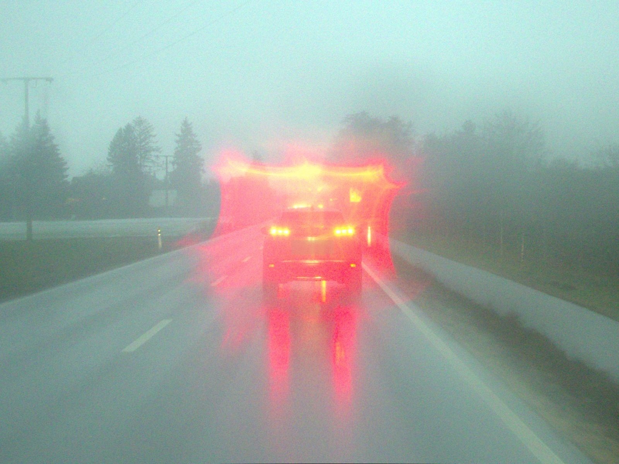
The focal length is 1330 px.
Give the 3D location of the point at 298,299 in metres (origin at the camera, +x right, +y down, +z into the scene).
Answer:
(-0.18, 1.13, 22.22)

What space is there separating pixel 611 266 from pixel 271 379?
52.0 feet

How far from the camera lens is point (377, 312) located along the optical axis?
22237mm

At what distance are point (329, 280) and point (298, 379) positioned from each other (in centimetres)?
173

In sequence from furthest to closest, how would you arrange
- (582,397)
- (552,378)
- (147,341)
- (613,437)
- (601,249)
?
1. (601,249)
2. (147,341)
3. (552,378)
4. (582,397)
5. (613,437)

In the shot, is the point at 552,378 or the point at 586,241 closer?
the point at 552,378

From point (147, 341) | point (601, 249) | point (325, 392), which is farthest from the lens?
point (601, 249)

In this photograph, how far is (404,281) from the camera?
22.2 m

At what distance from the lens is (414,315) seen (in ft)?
63.8

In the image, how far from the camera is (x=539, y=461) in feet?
27.5

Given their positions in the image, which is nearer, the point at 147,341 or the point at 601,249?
the point at 147,341

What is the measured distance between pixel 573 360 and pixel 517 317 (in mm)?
4032

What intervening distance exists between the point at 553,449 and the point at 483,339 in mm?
8106

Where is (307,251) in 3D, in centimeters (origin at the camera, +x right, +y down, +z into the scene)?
(-3, 32, 2218)

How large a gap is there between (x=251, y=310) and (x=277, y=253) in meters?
1.04

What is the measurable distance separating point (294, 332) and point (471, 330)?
505 cm

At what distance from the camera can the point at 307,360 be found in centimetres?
2216

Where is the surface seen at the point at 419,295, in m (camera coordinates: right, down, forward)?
(2.02, 1.16, 24.21)

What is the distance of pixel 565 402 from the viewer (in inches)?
443

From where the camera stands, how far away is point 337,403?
22.1 metres

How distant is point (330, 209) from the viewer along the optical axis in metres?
22.3

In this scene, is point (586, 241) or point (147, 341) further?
point (586, 241)

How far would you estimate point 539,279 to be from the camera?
30899 mm
